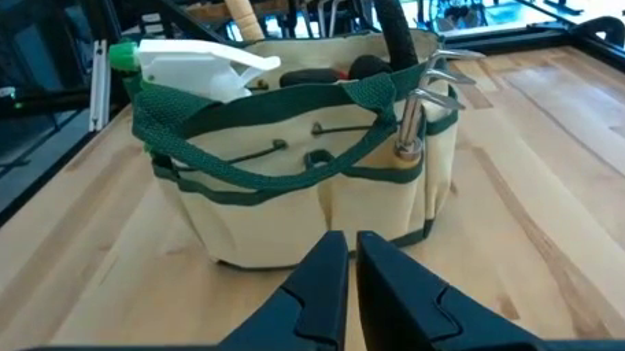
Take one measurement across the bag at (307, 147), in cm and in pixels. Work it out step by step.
Physical span ≈ 18.9 cm
Edges: (155, 175), (455, 121)
Apparent span = √((455 − 155)² + (175 − 121)²) = 305 px
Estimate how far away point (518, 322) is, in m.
0.27
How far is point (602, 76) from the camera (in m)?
0.57
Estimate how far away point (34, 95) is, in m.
0.78
